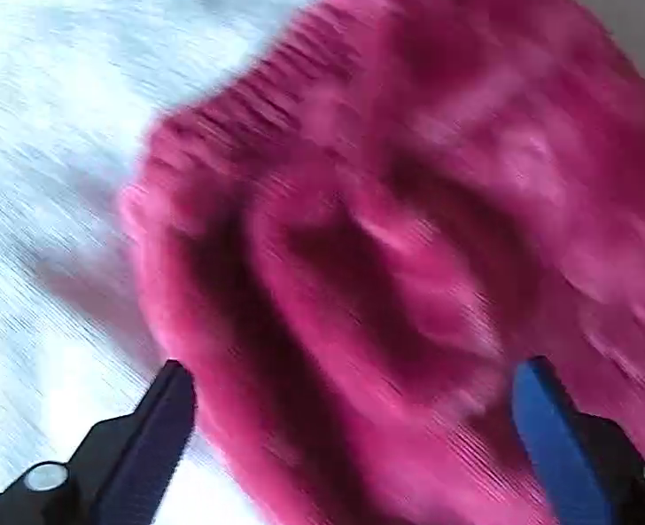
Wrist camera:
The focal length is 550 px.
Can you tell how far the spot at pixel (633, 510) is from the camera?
~70 millimeters

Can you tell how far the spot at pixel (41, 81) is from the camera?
~201 millimeters

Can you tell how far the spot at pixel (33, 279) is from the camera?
~196 millimeters

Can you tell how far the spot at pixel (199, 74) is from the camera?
~220 millimeters

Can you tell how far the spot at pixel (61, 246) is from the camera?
~200 millimeters

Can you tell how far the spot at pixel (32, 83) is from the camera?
~199 millimeters

